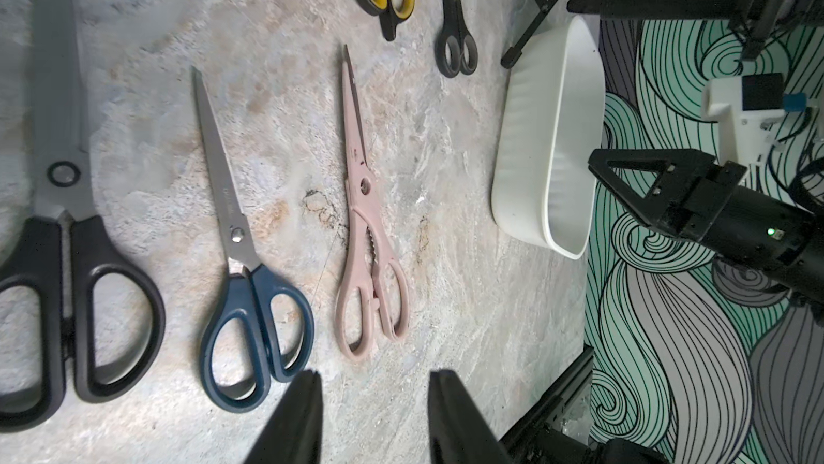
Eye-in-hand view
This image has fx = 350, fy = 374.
Which way would a fan aimed from the large black scissors located at 59,161 at the blue scissors located at 256,284 push the air, right or left as seen by the camera? Format: JSON
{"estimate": "right"}
If a horizontal line swept down the image from its top edge, which would it touch first, the blue scissors located at 256,284 or the large black scissors located at 59,161? Format: JSON
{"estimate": "the large black scissors"}
